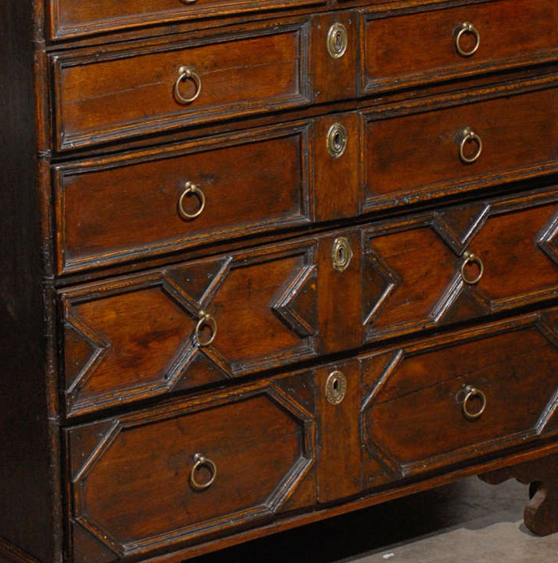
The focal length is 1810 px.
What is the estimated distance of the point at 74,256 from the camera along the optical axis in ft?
8.00

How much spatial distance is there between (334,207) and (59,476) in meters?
0.57

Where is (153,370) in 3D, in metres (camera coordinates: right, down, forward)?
(-0.18, 0.13, 2.55)

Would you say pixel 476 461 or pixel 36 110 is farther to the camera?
pixel 476 461

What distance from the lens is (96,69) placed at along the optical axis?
94.2 inches

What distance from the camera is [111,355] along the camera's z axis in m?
2.50

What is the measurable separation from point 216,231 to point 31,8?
44cm

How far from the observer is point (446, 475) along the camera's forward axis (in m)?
2.93

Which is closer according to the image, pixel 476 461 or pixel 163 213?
pixel 163 213

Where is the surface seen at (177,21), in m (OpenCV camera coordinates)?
(-0.14, -0.35, 2.44)

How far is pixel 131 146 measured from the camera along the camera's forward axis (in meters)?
2.46

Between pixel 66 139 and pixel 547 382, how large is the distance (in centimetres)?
102

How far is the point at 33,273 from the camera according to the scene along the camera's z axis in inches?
96.6

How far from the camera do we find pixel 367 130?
268 centimetres

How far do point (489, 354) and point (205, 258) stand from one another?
59 cm

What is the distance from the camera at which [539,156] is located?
2.89 m

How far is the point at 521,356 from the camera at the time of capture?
296 cm

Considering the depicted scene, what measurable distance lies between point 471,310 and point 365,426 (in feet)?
0.84

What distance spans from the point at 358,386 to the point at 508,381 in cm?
31

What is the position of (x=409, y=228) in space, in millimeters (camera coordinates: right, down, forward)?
(199, -80, 2768)

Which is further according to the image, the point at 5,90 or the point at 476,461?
the point at 476,461
